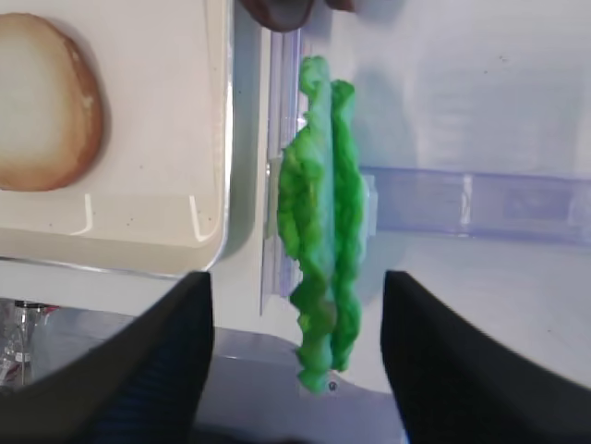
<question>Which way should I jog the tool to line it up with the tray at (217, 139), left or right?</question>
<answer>left</answer>
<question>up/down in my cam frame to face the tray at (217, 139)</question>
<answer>up</answer>
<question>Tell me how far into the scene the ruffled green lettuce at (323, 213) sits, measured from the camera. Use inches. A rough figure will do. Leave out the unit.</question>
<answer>5</answer>
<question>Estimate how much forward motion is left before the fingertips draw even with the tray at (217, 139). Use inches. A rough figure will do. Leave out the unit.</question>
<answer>6</answer>
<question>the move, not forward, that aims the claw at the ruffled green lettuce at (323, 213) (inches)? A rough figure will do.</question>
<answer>0 right / 1 up</answer>
